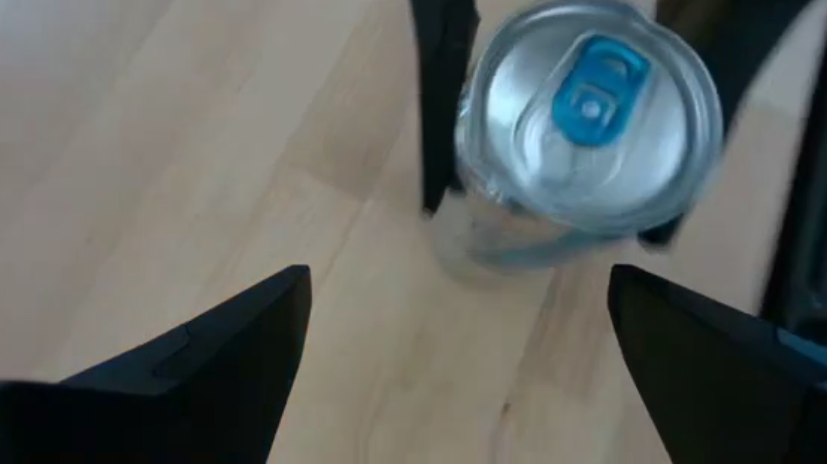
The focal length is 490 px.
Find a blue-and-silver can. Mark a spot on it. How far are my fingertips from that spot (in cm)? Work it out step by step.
Where the fingertips would meet: at (455, 284), depth ≈ 11.0 cm
Blue-and-silver can: at (590, 126), depth ≈ 9.7 cm
Forward = object depth - fingertip depth = 9.7 - 11.0 = -1.3 cm
Right of the fingertips ≈ 2.6 cm
Down from the fingertips ≈ -3.4 cm
Total distance = sqrt(forward^2 + right^2 + down^2) = sqrt((-1.3)^2 + 2.6^2 + (-3.4)^2) = 4.5 cm
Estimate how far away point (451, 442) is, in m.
0.20
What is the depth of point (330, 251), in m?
0.22
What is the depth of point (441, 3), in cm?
11.0
